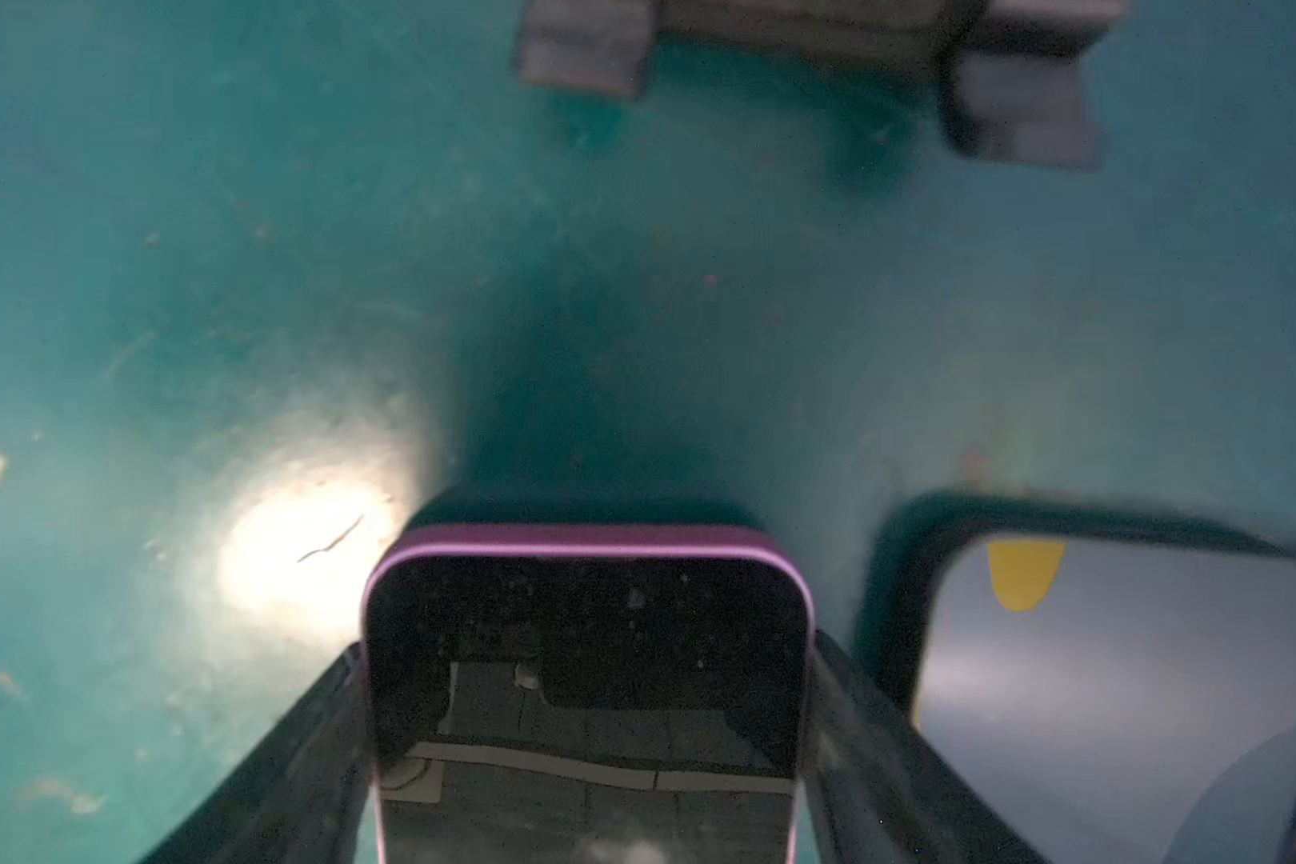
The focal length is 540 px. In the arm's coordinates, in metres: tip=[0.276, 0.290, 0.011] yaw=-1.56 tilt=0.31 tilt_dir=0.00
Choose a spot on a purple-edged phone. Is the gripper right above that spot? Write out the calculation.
Purple-edged phone: at (582, 708)
Where the gripper would land: (568, 667)
Offset right in the picture ≈ 0.002 m
Offset up in the picture ≈ 0.001 m
Picture right, in the arm's axes = (cos(yaw), sin(yaw)) = (cos(-1.56), sin(-1.56)) = (0.011, -1.000)
Picture up, in the arm's axes = (-sin(yaw), cos(yaw)) = (1.000, 0.011)
Move = offset right · picture right + offset up · picture up = 0.002 · (0.011, -1.000) + 0.001 · (1.000, 0.011) = (0.001, -0.002) m
New position = tip + move = (0.276, 0.290) + (0.001, -0.002) = (0.277, 0.288) m
Length of the move = √(0.001² + (-0.002)²) = 0.002 m
Lined up (within 0.02 m)? 0.002 < 0.02, so yes
